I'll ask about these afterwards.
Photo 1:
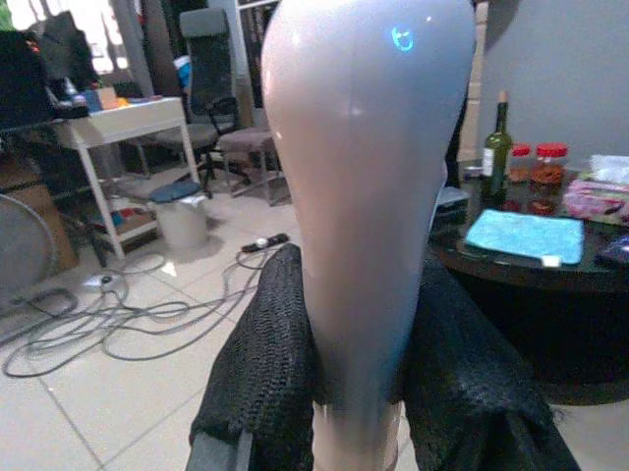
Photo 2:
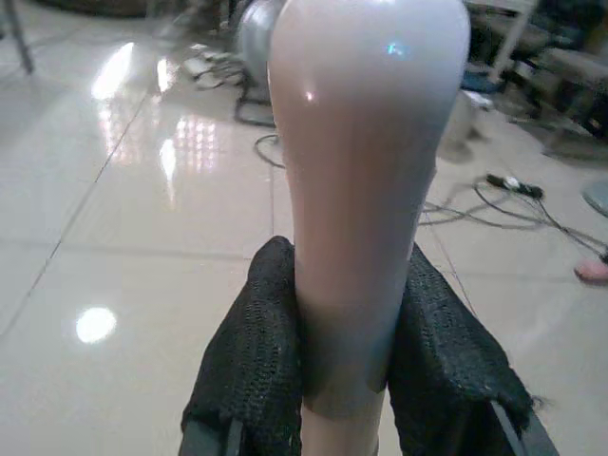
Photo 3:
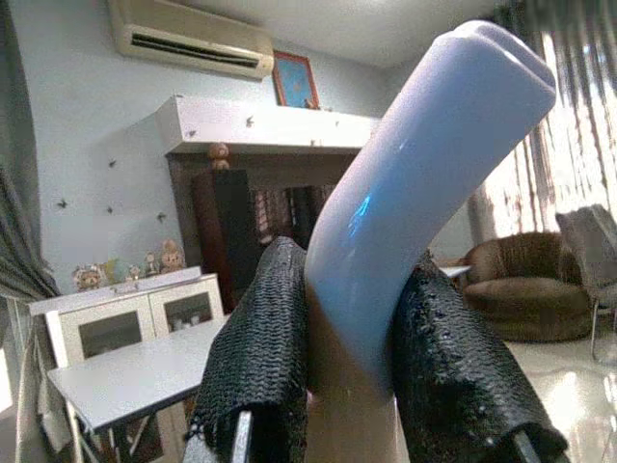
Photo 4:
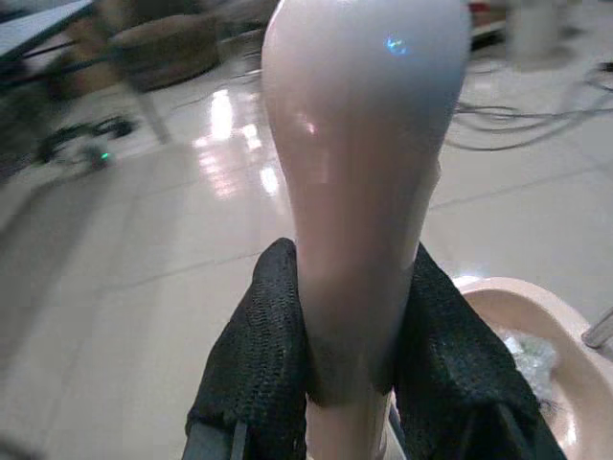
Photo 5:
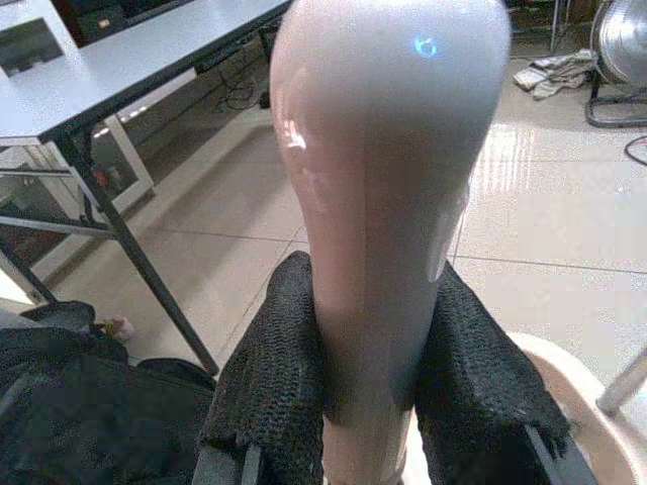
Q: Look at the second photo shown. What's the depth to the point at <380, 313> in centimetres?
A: approx. 6.4 cm
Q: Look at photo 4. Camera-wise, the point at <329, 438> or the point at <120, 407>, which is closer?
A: the point at <329, 438>
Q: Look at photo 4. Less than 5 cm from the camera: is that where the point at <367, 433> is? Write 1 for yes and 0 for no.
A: 0
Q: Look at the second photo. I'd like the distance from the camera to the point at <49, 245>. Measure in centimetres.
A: approx. 89.9 cm
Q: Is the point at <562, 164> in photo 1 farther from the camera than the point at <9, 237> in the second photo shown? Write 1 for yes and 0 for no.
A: 1
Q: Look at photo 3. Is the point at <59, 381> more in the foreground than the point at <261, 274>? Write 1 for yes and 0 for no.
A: 0
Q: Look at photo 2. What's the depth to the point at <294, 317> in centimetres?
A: approx. 6.4 cm
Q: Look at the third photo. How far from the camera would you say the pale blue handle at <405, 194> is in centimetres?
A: approx. 7.2 cm
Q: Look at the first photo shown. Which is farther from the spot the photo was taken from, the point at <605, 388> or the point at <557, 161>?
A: the point at <557, 161>
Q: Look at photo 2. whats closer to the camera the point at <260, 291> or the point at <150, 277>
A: the point at <260, 291>
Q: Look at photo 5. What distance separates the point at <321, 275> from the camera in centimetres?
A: approx. 6.1 cm
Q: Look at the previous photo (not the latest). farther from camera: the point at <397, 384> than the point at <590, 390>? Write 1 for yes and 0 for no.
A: 0
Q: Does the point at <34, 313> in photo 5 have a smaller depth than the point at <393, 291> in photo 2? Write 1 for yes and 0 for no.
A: 0
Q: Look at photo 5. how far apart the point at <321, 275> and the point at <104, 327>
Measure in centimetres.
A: approx. 125.2 cm
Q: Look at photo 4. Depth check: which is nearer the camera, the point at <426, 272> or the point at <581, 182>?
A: the point at <426, 272>
